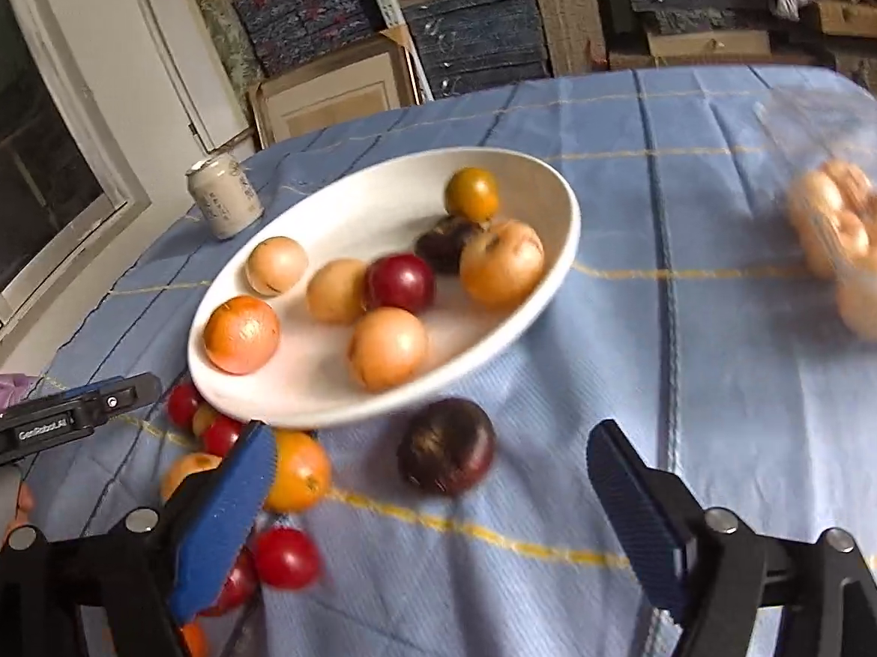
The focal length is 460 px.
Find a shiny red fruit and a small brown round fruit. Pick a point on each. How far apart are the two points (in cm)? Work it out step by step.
Shiny red fruit: pixel (285, 552), depth ≈ 15.4 cm
Small brown round fruit: pixel (390, 342), depth ≈ 20.7 cm
Gap in the image plane ≈ 8.8 cm
Depth gap = 20.7 − 15.4 = 5.3 cm
Distance = √(gap in the image plane² + depth gap²) = √(8.8² + 5.3²) = 10.3 cm
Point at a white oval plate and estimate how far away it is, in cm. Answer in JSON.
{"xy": [372, 213], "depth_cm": 36.6}
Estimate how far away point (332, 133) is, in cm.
68.3
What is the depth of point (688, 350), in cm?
18.8
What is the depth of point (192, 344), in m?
0.264
